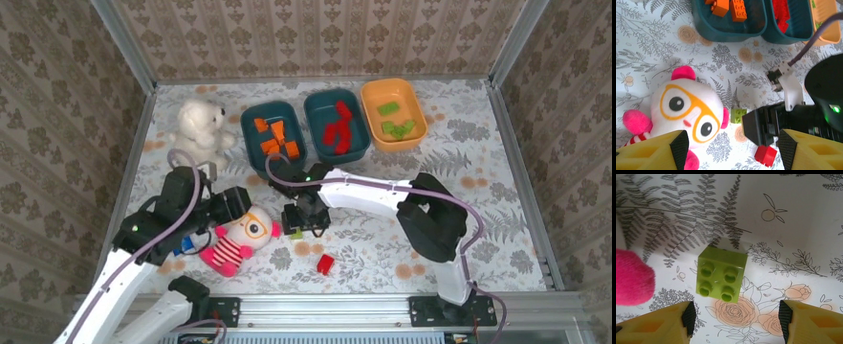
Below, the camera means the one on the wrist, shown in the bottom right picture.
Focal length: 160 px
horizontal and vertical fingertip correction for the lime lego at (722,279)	left: 1 cm, up: 1 cm
